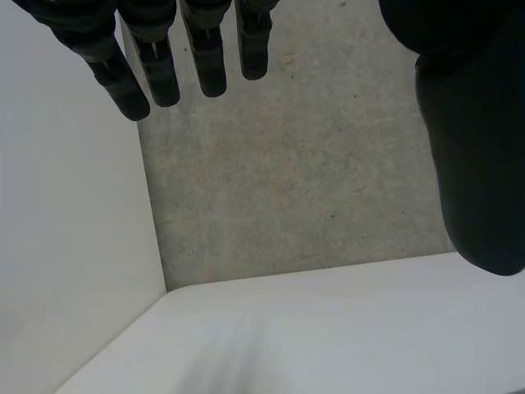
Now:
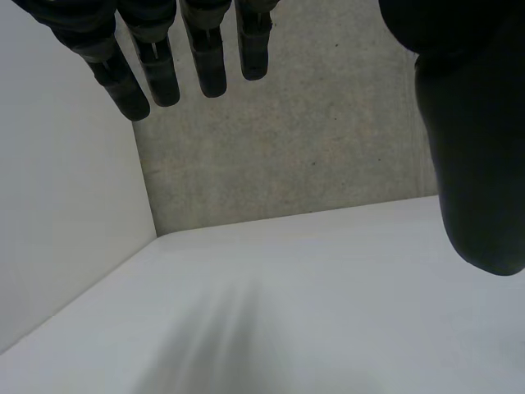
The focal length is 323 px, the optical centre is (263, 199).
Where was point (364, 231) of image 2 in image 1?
[393, 297]
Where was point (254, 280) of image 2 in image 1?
[274, 361]
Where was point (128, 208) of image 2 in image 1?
[137, 264]
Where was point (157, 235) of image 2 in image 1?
[167, 289]
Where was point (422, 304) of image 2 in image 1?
out of view
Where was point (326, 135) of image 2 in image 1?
[346, 187]
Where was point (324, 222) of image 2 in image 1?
[346, 281]
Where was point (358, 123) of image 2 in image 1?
[379, 174]
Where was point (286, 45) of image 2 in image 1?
[303, 97]
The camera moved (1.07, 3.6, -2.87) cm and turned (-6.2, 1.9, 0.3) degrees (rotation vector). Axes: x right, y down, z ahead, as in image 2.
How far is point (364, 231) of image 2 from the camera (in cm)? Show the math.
In image 1: (393, 297)
Lens distortion: small
Without the rotation = (393, 297) rotated by (6.2, -1.9, -0.3) degrees = (378, 258)
Shift in y = 258 - 231 = 27 px
Pixels from centre = 258 - 199 = 59 px
Depth = (focal length * move down - pixels from centre * move ahead) / shift = (323 * 3.6 - 59 * (-2.87)) / 27 = (1162.8 - (-169.33)) / 27 = 1332.13 / 27 = 49.3 cm
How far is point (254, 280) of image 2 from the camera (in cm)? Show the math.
In image 1: (274, 361)
Lens distortion: small
Without the rotation = (274, 361) rotated by (6.2, -1.9, -0.3) degrees = (264, 319)
Shift in y = 319 - 280 = 39 px
Pixels from centre = 319 - 199 = 120 px
Depth = (focal length * move down - pixels from centre * move ahead) / shift = (323 * 3.6 - 120 * (-2.87)) / 39 = (1162.8 - (-344.4)) / 39 = 1507.2 / 39 = 38.6 cm
